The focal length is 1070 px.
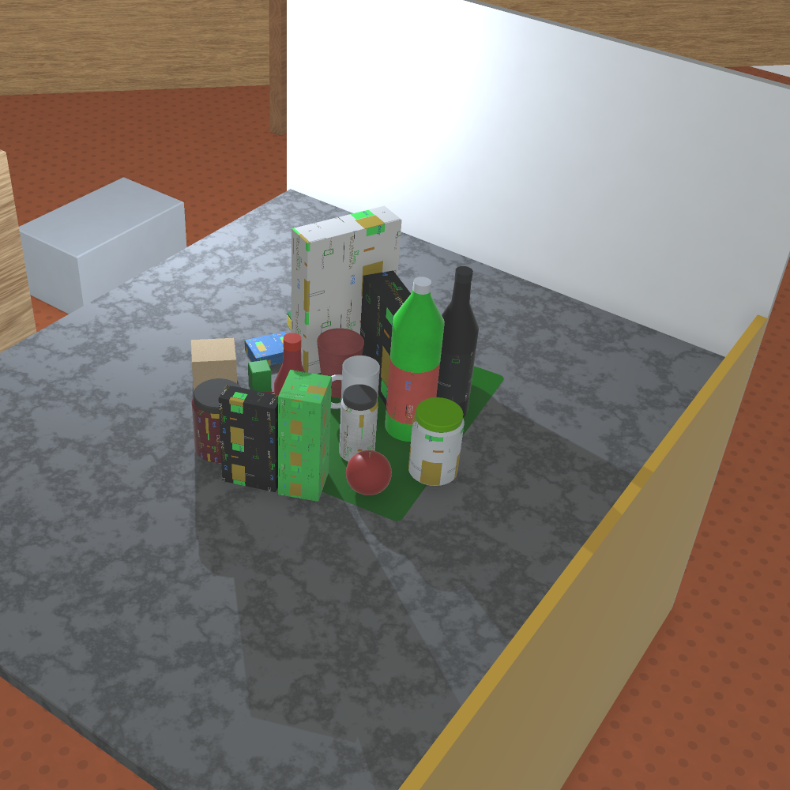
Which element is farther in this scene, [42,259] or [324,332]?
[42,259]

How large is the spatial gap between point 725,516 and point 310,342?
4.827ft

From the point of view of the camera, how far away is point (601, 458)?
1.930 meters

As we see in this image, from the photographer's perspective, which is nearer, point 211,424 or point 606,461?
point 211,424

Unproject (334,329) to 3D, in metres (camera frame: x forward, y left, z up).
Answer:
(2.007, 0.113, 0.123)

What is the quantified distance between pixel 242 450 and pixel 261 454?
0.107 feet

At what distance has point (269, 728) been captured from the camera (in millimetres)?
1442

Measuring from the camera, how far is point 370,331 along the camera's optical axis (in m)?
2.005

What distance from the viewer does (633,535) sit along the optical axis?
1793mm

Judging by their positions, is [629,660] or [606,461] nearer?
[606,461]

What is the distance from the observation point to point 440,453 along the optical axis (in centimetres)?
178.9

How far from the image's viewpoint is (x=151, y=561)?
65.57 inches

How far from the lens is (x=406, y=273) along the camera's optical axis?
238.8 cm

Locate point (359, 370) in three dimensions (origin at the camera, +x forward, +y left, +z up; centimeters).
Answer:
(195.9, 6.4, 4.4)

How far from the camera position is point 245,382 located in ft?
6.686

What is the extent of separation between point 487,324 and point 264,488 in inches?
26.74

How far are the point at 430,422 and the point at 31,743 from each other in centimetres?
117.3

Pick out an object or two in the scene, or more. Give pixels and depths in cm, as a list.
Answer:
- bottle (458,343): 187.8 cm
- block (260,376): 198.2 cm
